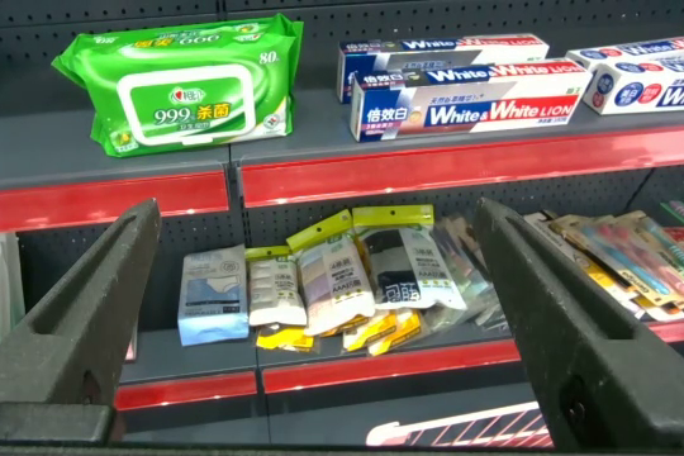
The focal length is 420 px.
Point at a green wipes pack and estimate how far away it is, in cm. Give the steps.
Position in the image: (186, 82)
Opposite edges: (90, 97), (293, 76)
Span in pixels = sqrt((293 - 90)**2 + (97 - 76)**2) = 204 px
True span ~ 18.6 cm
Depth = focal length * true span / span in pixels = 420 * 18.6 / 204 = 38.3 cm
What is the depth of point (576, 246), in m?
0.922
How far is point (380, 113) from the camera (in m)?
0.421
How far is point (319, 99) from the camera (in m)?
0.511
